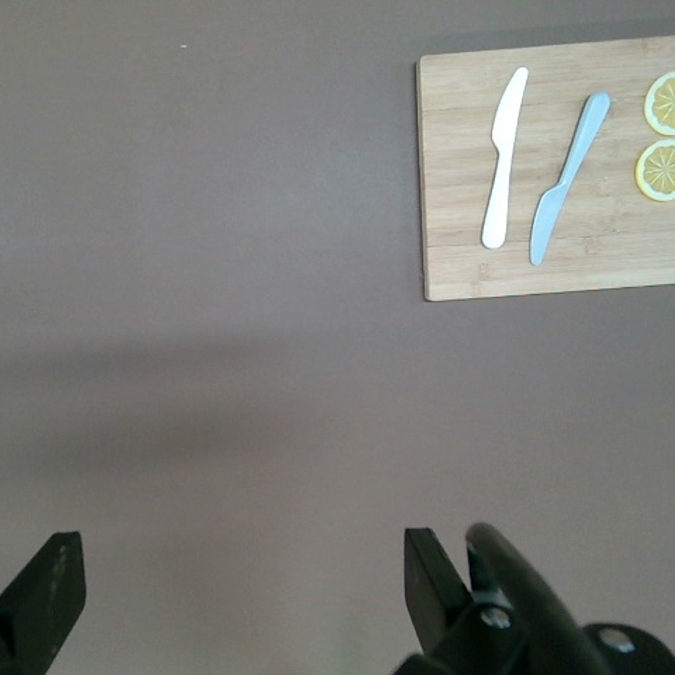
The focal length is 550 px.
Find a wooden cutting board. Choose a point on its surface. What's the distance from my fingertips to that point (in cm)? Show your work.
Where the fingertips would meet: pixel (243, 537), depth ≈ 16.4 cm
Wooden cutting board: pixel (615, 239), depth ≈ 55.5 cm
Ahead = object depth − fingertip depth = 55.5 − 16.4 = 39.1 cm
Right of the fingertips ≈ 35.7 cm
Down from the fingertips ≈ -16.3 cm
Distance = √(ahead² + right² + down²) = √(39.1² + 35.7² + (-16.3)²) = 55.4 cm
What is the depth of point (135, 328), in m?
0.57
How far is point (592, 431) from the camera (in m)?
0.59
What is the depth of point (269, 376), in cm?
58.2
